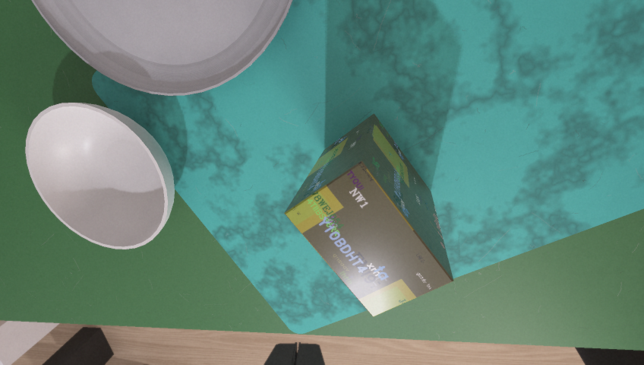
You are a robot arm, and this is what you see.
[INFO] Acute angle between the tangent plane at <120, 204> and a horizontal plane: 37°
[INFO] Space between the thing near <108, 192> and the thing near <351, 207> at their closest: 0.129 meters
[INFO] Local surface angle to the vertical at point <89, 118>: 42°
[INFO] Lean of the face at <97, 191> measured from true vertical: 49°
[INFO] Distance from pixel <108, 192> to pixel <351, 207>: 0.292 meters
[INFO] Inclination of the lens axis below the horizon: 65°
